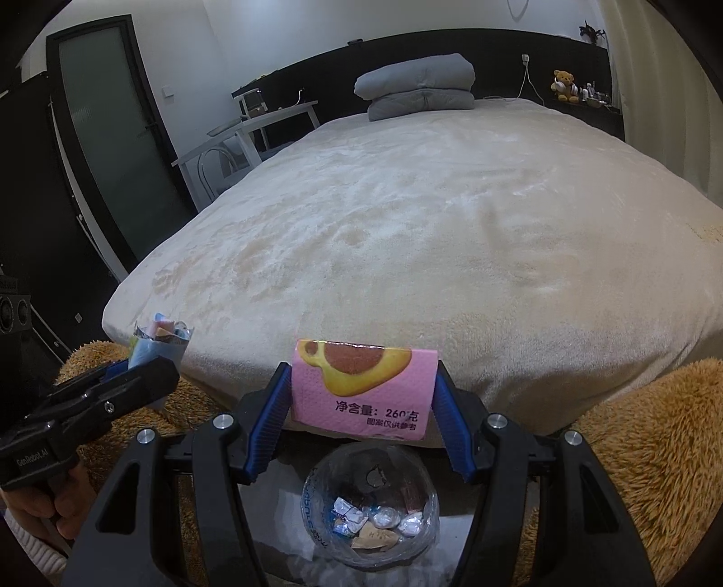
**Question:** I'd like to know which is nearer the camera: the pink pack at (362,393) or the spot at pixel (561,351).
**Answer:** The pink pack at (362,393)

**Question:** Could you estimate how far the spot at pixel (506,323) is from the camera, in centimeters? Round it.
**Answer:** About 21 centimeters

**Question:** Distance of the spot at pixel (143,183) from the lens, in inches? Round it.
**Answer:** About 45 inches

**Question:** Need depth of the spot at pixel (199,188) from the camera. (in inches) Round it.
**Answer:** About 56 inches

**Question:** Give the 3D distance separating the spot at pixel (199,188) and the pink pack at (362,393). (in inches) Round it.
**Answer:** About 71 inches

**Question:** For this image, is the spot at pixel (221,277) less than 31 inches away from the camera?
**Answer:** Yes

